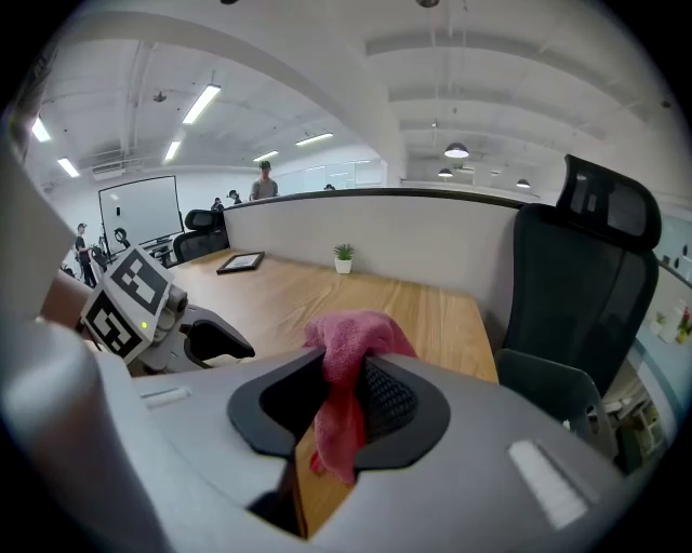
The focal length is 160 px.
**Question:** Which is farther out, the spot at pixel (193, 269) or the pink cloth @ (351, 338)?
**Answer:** the spot at pixel (193, 269)

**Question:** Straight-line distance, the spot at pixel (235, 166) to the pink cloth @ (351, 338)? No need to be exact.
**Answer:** 737 centimetres

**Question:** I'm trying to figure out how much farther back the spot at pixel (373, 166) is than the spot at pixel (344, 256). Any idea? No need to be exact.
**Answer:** 393 centimetres

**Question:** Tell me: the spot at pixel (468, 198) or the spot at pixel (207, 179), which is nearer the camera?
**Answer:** the spot at pixel (468, 198)

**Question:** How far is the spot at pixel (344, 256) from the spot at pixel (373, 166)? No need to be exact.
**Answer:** 509 centimetres

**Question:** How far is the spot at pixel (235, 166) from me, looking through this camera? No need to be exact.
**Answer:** 482 centimetres

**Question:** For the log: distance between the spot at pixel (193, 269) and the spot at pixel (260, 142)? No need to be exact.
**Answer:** 650 centimetres

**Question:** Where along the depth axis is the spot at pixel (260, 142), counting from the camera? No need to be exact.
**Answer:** 456 centimetres

